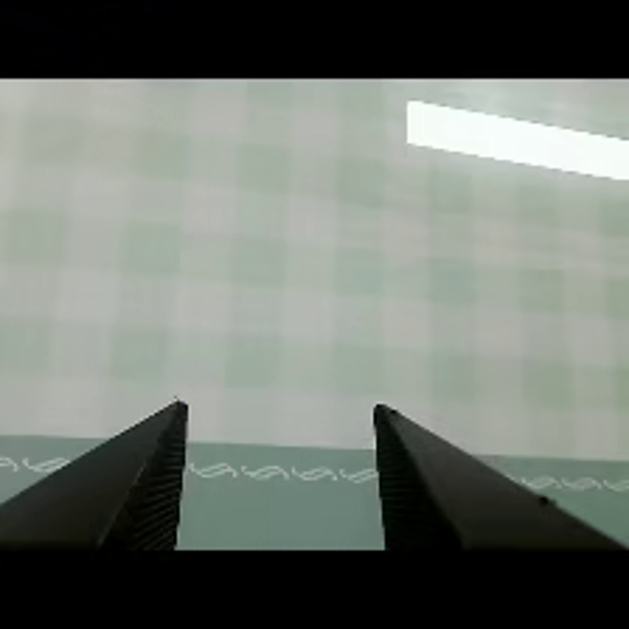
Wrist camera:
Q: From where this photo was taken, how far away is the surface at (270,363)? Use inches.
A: 18.8
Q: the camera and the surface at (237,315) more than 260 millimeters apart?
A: yep
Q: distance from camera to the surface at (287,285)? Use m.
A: 0.497
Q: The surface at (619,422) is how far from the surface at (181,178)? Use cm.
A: 38.7
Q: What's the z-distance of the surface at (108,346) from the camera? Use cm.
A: 45.6
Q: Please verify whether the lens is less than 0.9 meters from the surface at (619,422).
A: yep
